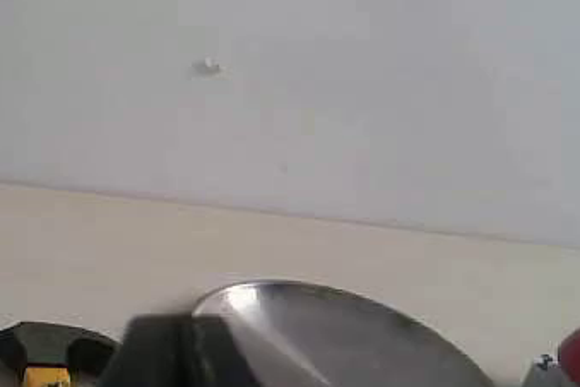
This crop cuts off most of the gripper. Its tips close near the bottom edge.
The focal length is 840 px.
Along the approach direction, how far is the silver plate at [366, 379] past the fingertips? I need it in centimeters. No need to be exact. 35 centimeters.
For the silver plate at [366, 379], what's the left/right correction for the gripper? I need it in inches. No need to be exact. 5 inches to the right.
